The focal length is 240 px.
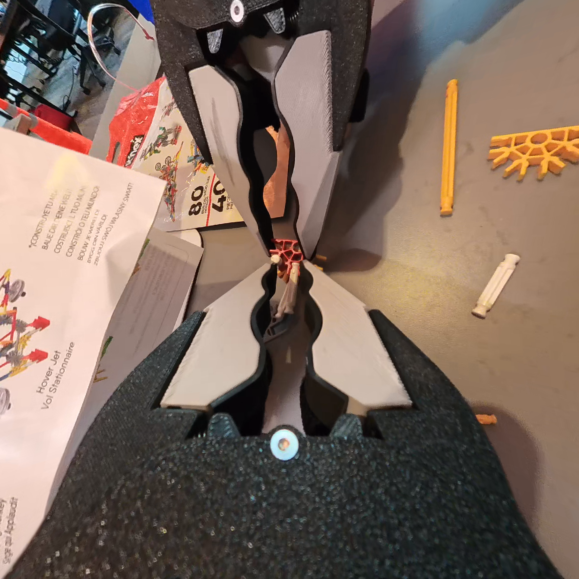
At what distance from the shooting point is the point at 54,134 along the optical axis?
2231 mm

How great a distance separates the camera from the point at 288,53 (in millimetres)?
98

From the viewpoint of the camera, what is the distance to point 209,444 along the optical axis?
51mm

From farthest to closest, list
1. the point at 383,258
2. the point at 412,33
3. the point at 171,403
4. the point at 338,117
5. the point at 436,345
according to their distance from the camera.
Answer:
the point at 412,33 > the point at 383,258 > the point at 436,345 > the point at 338,117 > the point at 171,403

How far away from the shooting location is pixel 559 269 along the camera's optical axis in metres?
0.112

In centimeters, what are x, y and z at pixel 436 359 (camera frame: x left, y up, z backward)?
(-7.7, -3.7, -12.8)

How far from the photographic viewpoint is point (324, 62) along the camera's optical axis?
0.096 m

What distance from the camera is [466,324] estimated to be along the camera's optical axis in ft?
0.408

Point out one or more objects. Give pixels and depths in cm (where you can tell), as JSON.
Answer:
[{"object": "grey table", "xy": [438, 360]}, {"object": "yellow rod", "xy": [448, 147], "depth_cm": 14.2}, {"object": "loose white rod", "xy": [495, 286], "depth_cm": 11.8}, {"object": "short white rod", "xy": [289, 291], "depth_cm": 15.5}, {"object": "yellow fan connector", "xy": [536, 150], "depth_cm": 12.2}]

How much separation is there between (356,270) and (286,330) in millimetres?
64

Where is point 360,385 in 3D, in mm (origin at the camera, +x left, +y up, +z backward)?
(-20, -27, -68)

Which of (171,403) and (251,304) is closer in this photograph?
(171,403)

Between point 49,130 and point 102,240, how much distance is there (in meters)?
3.317

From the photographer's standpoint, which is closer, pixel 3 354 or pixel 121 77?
pixel 3 354

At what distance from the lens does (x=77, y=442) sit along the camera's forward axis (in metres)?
0.128

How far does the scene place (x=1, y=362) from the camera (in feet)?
0.251

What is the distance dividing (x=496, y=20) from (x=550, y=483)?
24.9 cm
